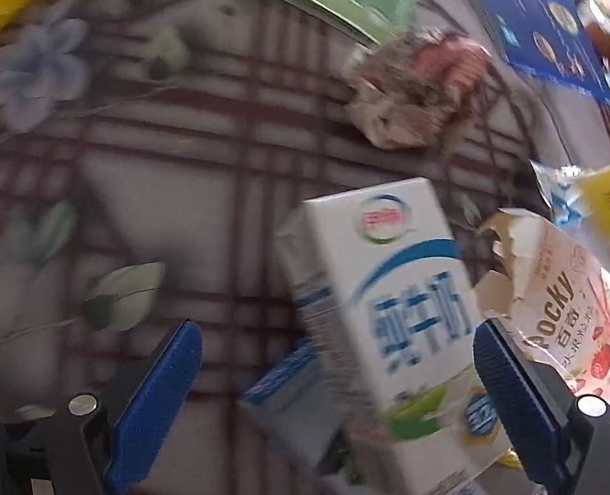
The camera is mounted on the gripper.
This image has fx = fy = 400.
How much is the distance from the spot at pixel (80, 309) to the grey-blue carton at (377, 484) in inches? Tell me briefly.
About 5.4 inches.
From where the camera stands, is the spot at pixel (80, 309) or the grey-blue carton at (377, 484) closer? Tell me briefly.
Looks like the grey-blue carton at (377, 484).
Between the spot at pixel (63, 452) and the spot at pixel (585, 263), what's closest to the camera? Answer in a sentence.
I'd say the spot at pixel (63, 452).
I want the one farther from the camera, the spot at pixel (62, 112) or the spot at pixel (334, 216). Answer in a sentence.
The spot at pixel (62, 112) is the farther one.
Depth order question: does the spot at pixel (52, 435) come after the spot at pixel (479, 64) going away from the camera?
No
Now find how far the spot at pixel (63, 452) is from the spot at pixel (334, 216). (in inches) Tell me briefly.
roughly 3.8 inches
